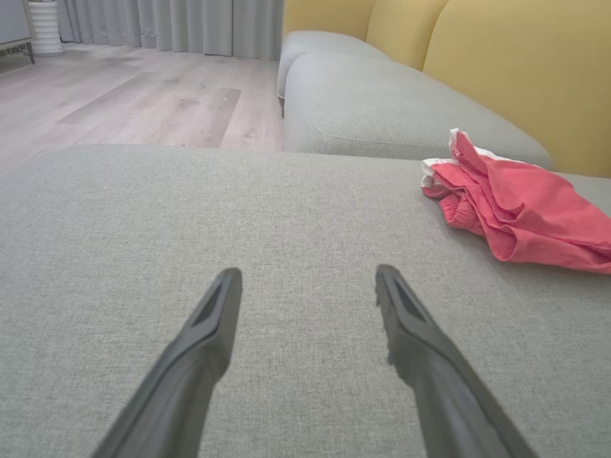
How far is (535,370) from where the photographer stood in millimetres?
208

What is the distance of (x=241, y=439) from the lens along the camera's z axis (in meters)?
0.165

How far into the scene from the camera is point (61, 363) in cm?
18.5

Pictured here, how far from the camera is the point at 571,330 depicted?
0.235m

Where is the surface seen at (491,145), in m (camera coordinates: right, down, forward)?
(0.386, -0.175, 0.721)

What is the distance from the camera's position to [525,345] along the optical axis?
0.222 meters

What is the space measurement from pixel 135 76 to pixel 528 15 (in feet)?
7.636

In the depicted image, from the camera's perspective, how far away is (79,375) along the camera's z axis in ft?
0.594

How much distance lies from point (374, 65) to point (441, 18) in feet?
1.554

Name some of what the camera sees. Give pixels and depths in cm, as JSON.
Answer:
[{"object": "garment", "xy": [527, 207], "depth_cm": 25.9}]

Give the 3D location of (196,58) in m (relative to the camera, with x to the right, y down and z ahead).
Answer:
(-1.001, -1.574, 3.240)

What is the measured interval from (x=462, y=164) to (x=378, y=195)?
86 millimetres

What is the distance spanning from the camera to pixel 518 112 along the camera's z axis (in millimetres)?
941

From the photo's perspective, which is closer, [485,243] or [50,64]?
[485,243]

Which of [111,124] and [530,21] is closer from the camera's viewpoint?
[530,21]

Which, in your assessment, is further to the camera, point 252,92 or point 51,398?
point 252,92

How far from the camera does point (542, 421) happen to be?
18.5 centimetres

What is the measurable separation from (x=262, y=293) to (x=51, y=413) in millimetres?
131
